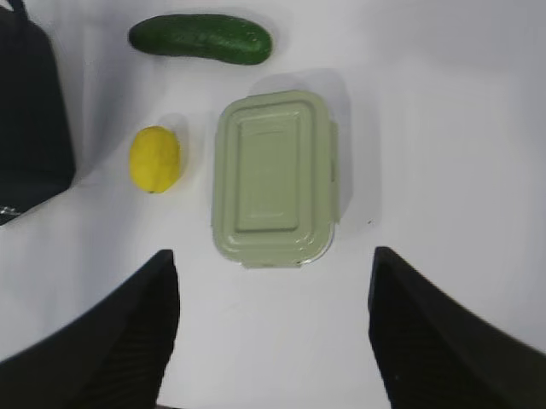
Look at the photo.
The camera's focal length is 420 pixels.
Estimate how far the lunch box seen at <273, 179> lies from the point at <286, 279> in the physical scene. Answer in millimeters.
101
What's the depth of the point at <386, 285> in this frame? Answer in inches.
4.0
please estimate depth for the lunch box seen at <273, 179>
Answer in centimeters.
33.6
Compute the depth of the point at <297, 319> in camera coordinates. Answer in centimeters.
37.1
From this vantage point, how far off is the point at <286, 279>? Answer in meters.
0.381
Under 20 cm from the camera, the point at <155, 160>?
No
